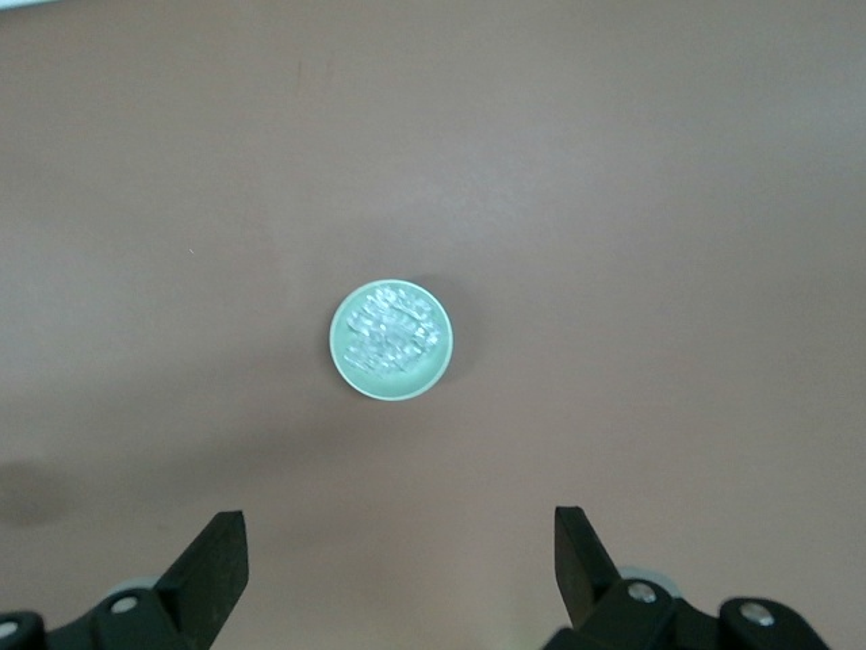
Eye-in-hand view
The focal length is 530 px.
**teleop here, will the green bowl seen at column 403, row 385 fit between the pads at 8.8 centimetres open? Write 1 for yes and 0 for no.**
0

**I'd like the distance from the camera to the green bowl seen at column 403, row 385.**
Its depth is about 60.3 centimetres.

